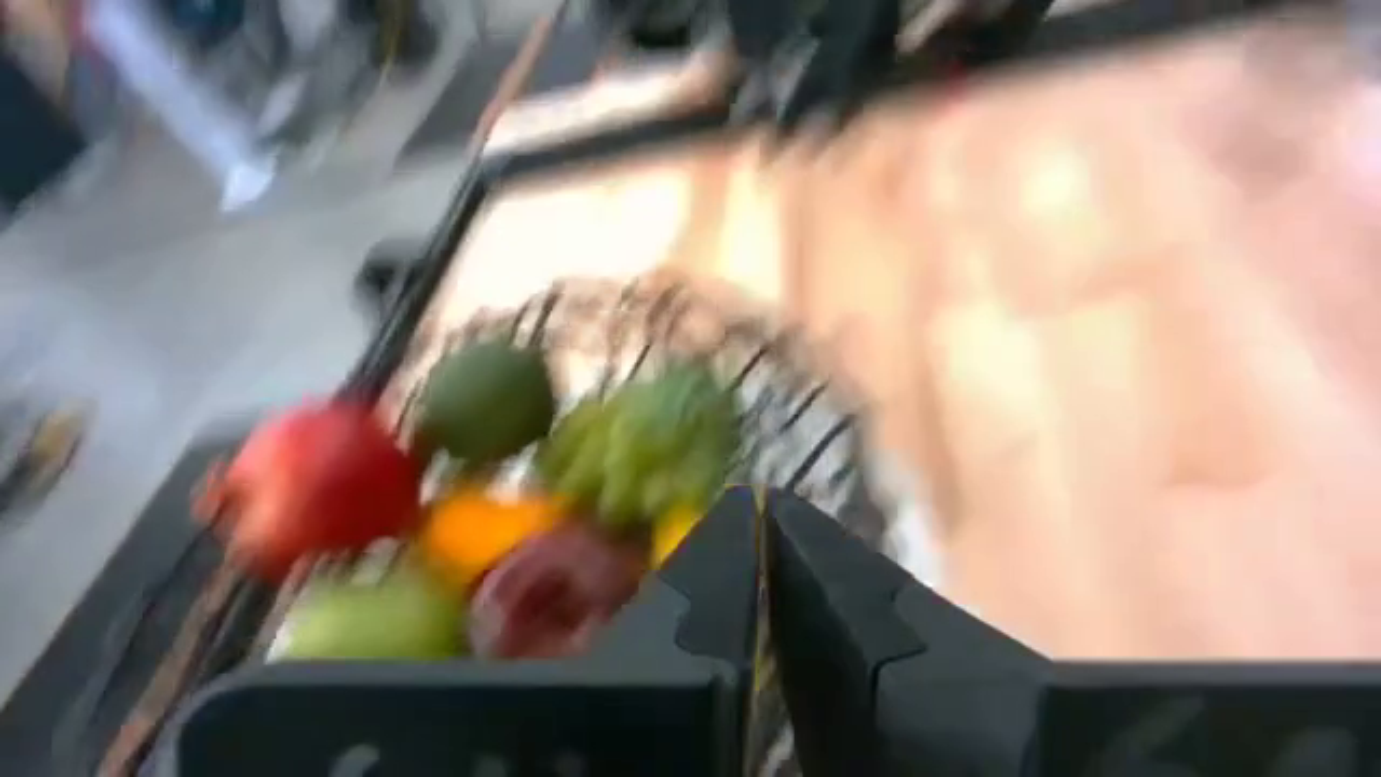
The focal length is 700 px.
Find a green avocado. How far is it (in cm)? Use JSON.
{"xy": [486, 402], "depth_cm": 32.3}
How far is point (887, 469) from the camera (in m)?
0.35
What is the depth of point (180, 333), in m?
2.62
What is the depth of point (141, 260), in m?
3.18
